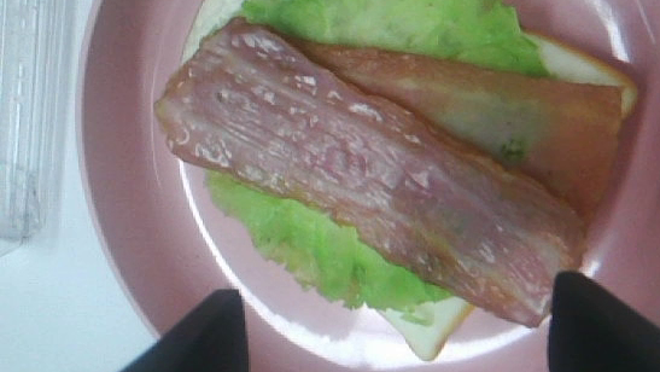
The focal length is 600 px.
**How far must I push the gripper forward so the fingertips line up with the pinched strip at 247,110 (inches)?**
3.3 inches.

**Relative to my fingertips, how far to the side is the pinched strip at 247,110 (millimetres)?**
42 millimetres left.

